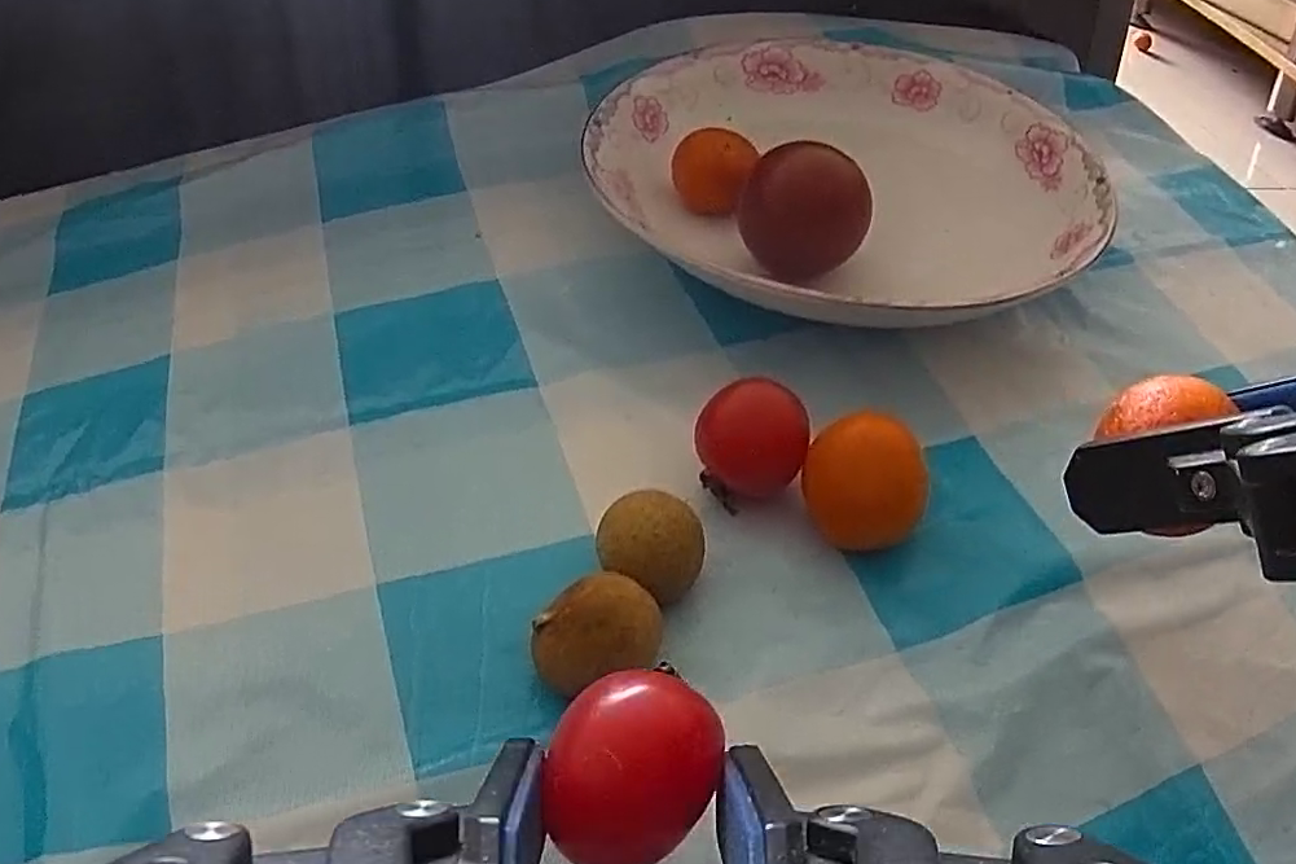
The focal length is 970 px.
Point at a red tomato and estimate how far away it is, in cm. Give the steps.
Pixel: (633, 761)
Opposite edges: (563, 854), (690, 688)
Size in pixels = √((690 − 563)² + (854 − 688)²) = 209 px
True size ≈ 3.2 cm
Distance = focal length × true size ÷ size in pixels = 970 × 3.2 ÷ 209 = 14.9 cm
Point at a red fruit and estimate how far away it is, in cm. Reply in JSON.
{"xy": [805, 211], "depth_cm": 27.0}
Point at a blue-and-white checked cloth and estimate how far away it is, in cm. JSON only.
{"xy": [216, 479], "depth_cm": 25.2}
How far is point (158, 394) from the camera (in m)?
0.274
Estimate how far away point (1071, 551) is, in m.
0.232
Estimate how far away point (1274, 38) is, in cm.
103.0
